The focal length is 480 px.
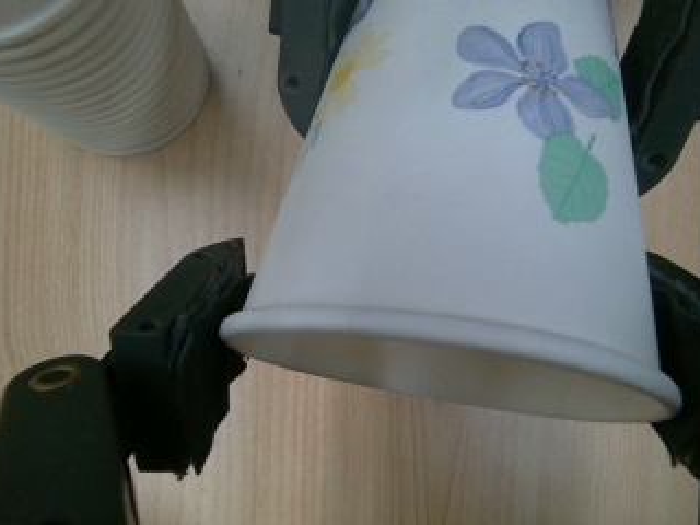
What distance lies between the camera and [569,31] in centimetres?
6.3

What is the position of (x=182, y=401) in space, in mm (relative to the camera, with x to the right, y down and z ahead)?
(-25, 21, 72)

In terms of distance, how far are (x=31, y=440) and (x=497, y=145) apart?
0.065 metres

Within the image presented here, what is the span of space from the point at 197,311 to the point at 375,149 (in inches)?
1.48

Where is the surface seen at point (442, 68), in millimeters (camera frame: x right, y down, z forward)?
(12, -25, 61)

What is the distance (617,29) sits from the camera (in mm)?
220

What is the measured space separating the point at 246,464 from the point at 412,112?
7.19 inches

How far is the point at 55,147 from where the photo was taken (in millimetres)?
202

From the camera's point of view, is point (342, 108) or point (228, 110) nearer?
point (342, 108)

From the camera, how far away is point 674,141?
0.085 meters

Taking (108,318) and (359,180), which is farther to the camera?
(108,318)

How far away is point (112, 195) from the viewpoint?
202 mm

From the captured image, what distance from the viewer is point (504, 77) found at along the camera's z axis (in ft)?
0.195

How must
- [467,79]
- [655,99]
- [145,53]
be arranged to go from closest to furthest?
1. [467,79]
2. [655,99]
3. [145,53]

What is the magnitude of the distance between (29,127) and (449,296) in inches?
8.51

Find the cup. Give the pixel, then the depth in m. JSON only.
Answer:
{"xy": [453, 197], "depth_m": 0.055}

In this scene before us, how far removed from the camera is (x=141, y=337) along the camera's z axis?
0.068 metres

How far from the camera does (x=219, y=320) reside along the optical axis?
8.2cm
